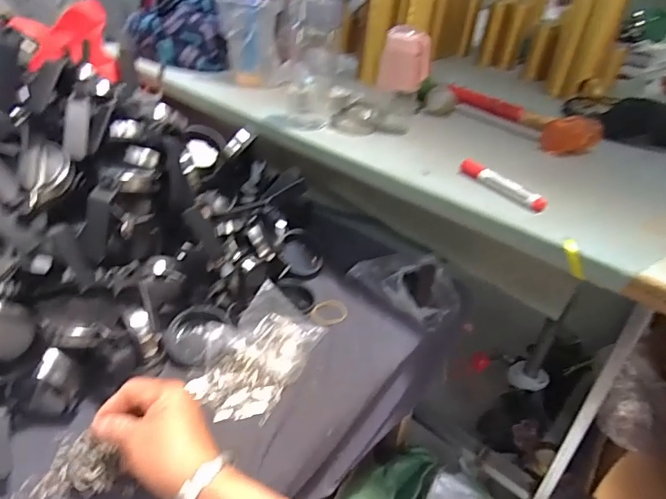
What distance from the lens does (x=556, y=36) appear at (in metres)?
1.30

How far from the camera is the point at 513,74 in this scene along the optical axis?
5.003 ft

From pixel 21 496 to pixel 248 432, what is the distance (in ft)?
0.64

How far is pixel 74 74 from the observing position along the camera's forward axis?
53.7cm

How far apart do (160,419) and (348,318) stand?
1.028ft

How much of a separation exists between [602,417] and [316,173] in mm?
649

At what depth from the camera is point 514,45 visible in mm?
1526

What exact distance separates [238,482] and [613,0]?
124.8 centimetres

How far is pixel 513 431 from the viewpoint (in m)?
1.12

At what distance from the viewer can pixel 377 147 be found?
0.73m

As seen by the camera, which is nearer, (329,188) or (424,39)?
(424,39)

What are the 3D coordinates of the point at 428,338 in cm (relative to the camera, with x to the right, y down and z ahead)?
(13.0, 12.1, 64.1)

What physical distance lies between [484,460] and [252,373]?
1.881 ft

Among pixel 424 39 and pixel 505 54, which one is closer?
pixel 424 39

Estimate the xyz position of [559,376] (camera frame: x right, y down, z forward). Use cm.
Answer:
(55.0, 30.9, 114.8)

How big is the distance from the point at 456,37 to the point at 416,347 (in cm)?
146.4

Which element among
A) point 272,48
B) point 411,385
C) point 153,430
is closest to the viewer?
point 153,430

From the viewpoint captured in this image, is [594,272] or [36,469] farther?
[594,272]

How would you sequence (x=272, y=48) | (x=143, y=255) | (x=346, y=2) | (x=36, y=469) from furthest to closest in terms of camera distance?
(x=346, y=2) → (x=272, y=48) → (x=143, y=255) → (x=36, y=469)

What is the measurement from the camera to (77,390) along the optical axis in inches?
18.28

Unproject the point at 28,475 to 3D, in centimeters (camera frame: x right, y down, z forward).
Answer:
(-26.6, 19.7, 41.0)

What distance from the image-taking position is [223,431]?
0.47 meters

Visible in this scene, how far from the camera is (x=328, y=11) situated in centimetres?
120.5
